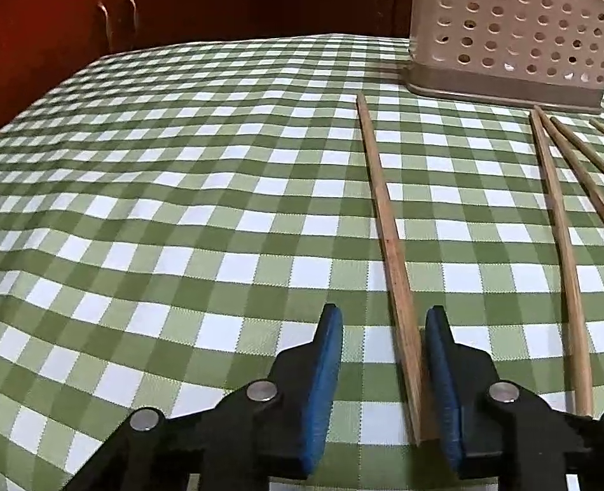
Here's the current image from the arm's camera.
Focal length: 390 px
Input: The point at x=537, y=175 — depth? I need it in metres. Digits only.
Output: 0.193
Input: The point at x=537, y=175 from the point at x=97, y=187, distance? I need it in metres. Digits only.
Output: 0.252
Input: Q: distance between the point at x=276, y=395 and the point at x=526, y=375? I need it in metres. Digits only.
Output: 0.085
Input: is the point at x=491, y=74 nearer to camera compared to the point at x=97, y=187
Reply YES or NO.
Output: NO.
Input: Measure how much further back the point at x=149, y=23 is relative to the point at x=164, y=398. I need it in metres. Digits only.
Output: 0.481
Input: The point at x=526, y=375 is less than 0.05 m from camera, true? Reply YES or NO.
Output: NO.
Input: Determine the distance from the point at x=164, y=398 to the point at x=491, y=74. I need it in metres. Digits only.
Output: 0.292
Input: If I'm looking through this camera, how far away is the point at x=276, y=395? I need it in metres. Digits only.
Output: 0.082
